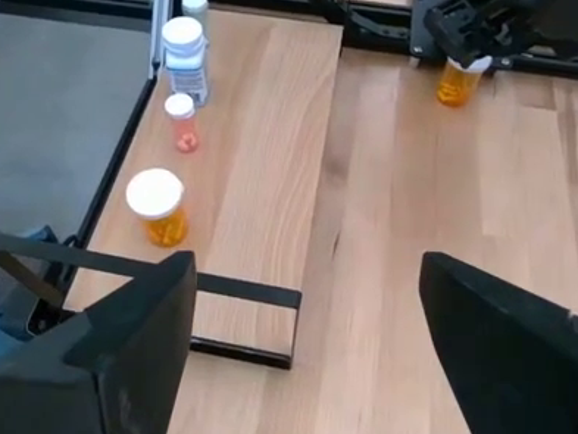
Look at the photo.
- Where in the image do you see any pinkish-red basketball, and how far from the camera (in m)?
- I don't see any pinkish-red basketball in this image.
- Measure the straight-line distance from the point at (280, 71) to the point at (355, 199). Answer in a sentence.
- The direct distance between the point at (280, 71) and the point at (355, 199) works out to 0.172m.
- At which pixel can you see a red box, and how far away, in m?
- This image doesn't seem to have a red box in it.
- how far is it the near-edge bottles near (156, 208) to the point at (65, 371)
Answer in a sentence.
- Between the near-edge bottles near (156, 208) and the point at (65, 371), the distance is 0.324m.
